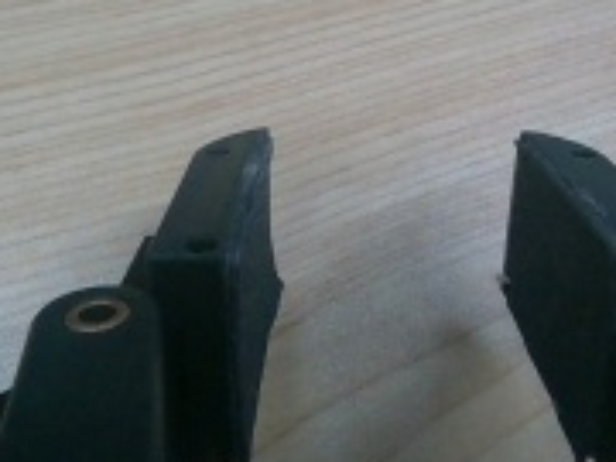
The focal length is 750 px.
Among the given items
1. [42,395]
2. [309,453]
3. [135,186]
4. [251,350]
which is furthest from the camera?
[135,186]

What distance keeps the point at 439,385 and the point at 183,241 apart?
0.054 meters

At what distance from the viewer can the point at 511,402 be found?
11.1cm

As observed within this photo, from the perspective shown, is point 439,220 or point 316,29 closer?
point 439,220

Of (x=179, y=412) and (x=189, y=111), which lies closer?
(x=179, y=412)

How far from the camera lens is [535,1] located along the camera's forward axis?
153 millimetres

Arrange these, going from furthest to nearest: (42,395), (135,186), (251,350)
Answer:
(135,186)
(251,350)
(42,395)

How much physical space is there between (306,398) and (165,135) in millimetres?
55

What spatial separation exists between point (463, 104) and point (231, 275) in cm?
8.0

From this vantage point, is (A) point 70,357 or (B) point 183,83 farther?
(B) point 183,83

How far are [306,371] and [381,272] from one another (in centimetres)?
2.0

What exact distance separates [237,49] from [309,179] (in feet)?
0.111

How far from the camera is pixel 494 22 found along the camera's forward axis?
0.150 m

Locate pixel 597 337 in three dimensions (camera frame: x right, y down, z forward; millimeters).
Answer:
(30, 11, 76)

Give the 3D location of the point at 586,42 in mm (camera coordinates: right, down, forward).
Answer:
(57, -38, 147)

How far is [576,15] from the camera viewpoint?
15.1 cm

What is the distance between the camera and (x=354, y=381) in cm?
11.3

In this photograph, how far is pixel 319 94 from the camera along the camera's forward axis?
0.140 m

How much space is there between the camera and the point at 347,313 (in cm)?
11.8

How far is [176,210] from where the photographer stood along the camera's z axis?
82 mm

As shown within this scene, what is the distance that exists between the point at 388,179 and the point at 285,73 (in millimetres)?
31

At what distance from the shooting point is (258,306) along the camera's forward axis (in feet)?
0.286

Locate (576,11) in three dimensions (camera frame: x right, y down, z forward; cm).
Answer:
(5.6, -4.6, 15.1)
